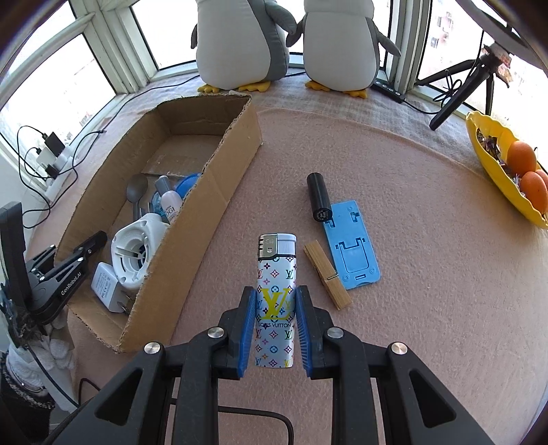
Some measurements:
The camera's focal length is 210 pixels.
Comparing how far the spot at (162, 78) and the spot at (366, 319) are from the camera, the nearer is the spot at (366, 319).
In terms of distance to the camera, between the spot at (419, 196) and the spot at (120, 194) the larger belongs to the spot at (120, 194).
Of the spot at (231, 272) and the spot at (366, 111), the one nearer the lens is the spot at (231, 272).
The Euclidean distance from the spot at (366, 319) to the spot at (231, 272) measures 0.121 meters.
Going straight from the spot at (120, 194) to the spot at (366, 111) covers 0.367 meters.
The distance from the camera to the spot at (360, 213) is 0.187 meters.
The real-world distance between the spot at (419, 196) and the spot at (162, 78) is approximately 0.689 meters.
